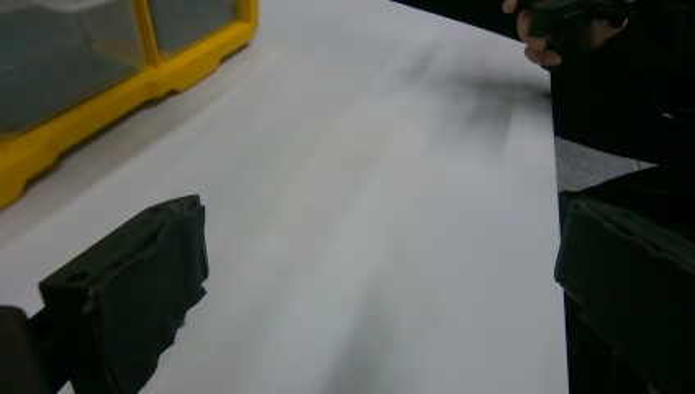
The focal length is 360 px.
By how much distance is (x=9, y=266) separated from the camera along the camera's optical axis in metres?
0.178

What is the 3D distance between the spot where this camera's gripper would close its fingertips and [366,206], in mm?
138

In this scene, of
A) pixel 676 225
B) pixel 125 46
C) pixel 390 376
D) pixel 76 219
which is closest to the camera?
pixel 390 376

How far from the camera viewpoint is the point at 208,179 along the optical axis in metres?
0.242

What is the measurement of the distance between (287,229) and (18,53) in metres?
0.175

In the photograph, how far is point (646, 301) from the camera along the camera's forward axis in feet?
0.215

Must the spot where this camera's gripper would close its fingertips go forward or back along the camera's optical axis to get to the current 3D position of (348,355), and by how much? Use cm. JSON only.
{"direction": "forward", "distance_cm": 6.5}

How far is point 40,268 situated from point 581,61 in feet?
1.595

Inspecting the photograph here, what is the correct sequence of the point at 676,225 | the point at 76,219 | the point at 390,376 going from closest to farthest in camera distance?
the point at 390,376, the point at 76,219, the point at 676,225

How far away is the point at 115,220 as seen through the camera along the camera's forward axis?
20.7 centimetres

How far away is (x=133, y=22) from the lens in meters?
0.247

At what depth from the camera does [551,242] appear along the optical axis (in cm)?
25.8

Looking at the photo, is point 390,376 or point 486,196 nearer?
point 390,376

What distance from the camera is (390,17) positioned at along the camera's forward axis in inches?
19.99

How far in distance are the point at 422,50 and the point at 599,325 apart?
43.3 centimetres

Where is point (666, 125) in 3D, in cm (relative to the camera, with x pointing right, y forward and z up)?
(35.8, 39.7, 8.1)

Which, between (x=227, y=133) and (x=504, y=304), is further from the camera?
(x=227, y=133)

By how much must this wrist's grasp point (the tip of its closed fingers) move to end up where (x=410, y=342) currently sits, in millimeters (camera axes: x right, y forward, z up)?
(24, 76, -70)

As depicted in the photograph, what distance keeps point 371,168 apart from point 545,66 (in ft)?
0.815

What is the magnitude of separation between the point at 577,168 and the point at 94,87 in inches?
62.28

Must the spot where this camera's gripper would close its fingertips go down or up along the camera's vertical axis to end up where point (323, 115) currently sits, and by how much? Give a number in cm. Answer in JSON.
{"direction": "up", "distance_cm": 8.0}

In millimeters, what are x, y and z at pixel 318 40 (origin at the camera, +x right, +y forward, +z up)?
(-34, 420, 186)

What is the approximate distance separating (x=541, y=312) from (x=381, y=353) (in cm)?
10.7

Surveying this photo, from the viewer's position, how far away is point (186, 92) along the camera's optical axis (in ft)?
0.999

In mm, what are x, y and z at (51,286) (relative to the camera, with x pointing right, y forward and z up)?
(-44, 53, -13)

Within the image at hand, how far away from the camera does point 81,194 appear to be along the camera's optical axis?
21.5cm

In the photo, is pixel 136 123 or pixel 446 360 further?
pixel 136 123
